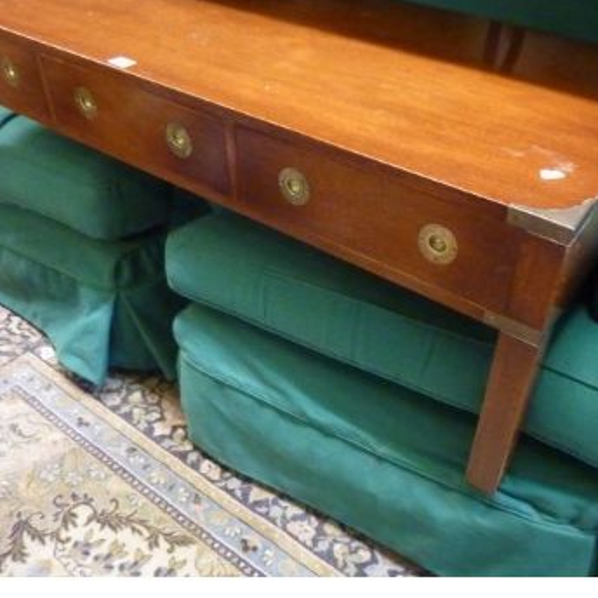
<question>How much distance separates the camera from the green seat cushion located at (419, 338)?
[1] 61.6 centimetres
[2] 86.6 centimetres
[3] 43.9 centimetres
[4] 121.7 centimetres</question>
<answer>4</answer>
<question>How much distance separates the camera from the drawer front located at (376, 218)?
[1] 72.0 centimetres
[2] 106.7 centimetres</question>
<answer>2</answer>
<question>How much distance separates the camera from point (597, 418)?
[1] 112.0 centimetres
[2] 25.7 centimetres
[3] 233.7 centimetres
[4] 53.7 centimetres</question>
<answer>1</answer>
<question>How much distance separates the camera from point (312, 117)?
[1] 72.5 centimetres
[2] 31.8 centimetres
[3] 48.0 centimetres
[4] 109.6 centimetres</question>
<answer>4</answer>
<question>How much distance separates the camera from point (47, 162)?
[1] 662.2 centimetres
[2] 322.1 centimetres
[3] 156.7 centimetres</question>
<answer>3</answer>
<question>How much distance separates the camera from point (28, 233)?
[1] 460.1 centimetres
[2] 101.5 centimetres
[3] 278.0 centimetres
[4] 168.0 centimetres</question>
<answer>4</answer>
